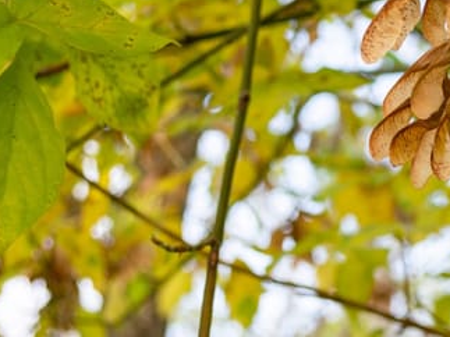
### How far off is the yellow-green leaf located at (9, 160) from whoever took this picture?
Approximately 61.5 cm.

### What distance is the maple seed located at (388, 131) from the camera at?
Approximately 53.8 cm.

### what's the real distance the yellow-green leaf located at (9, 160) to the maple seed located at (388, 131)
Approximately 16.7 cm.

